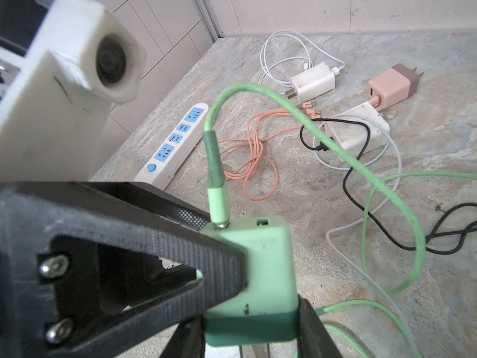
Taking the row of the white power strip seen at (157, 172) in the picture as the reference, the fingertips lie below it.
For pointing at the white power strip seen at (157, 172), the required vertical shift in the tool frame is down.
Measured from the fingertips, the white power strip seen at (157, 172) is 32 centimetres away.
